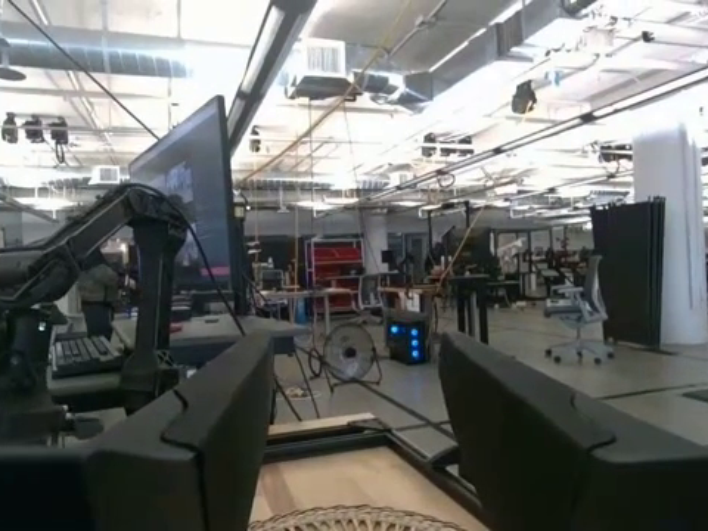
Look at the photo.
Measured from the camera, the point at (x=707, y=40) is 463.0 cm away.
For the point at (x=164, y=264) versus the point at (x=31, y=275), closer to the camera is the point at (x=31, y=275).
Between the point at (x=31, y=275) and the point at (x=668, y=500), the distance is 58.0 cm.
